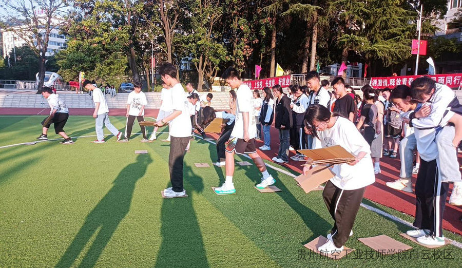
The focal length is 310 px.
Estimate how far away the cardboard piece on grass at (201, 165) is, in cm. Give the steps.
Edges: (194, 165), (209, 164)
Physical size ≈ 33.6 cm
Size in the image = √((209 - 194)² + (165 - 164)²) = 15 px
Depth = focal length × physical size / size in the image = 310 × 33.6 / 15 = 694.4 cm
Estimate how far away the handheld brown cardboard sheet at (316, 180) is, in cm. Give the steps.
Edges: (298, 184), (329, 167)
Physical size ≈ 35.2 cm
Size in the image = √((329 - 298)² + (184 - 167)²) = 35 px
Depth = focal length × physical size / size in the image = 310 × 35.2 / 35 = 311.8 cm
